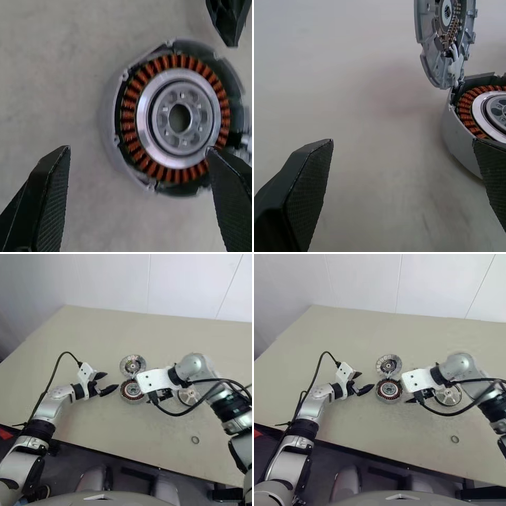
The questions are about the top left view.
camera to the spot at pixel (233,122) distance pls Estimated at 181 mm.
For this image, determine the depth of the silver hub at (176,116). Somewhere near 170 mm.
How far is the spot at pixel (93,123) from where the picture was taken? Roughly 166 mm from the viewpoint.
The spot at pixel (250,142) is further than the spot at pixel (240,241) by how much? Around 93 mm, I think.
